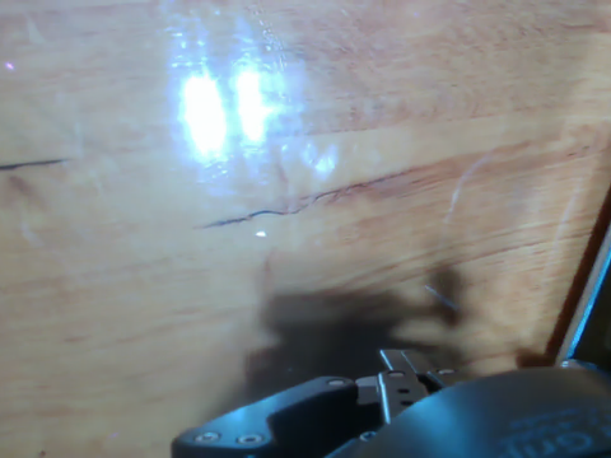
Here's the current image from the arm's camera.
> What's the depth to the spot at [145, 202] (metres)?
0.411 metres from the camera.
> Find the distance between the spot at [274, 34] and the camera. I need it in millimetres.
Looks like 410 millimetres.
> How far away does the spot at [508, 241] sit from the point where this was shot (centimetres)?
The spot at [508, 241] sits about 43.6 centimetres away.
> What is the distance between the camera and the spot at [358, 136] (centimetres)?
Roughly 42.0 centimetres from the viewpoint.
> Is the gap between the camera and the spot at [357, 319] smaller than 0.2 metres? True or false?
False
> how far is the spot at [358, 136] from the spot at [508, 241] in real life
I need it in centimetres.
It's about 13.9 centimetres.
